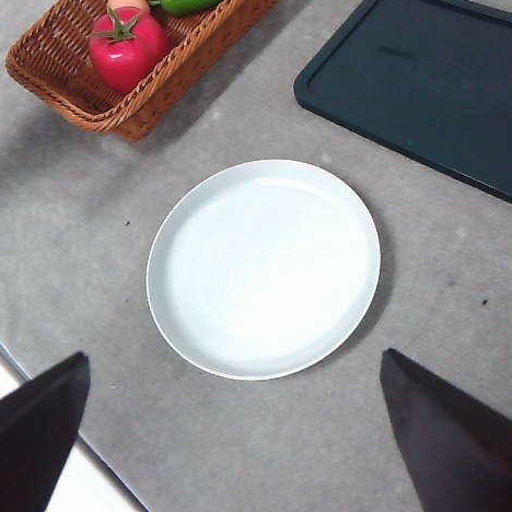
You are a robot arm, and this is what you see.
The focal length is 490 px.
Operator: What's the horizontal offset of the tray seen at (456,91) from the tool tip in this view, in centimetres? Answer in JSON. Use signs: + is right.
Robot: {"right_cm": 18.4}
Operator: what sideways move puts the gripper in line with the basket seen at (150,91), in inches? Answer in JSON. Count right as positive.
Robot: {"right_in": -3.0}
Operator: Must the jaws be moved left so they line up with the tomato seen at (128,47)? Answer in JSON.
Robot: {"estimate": true}
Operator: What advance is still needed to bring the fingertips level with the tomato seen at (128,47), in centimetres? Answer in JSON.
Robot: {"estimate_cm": 40.2}
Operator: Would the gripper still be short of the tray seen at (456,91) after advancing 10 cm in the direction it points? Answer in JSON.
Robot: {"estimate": true}
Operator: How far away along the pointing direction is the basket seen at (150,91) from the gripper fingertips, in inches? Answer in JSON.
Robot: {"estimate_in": 14.0}
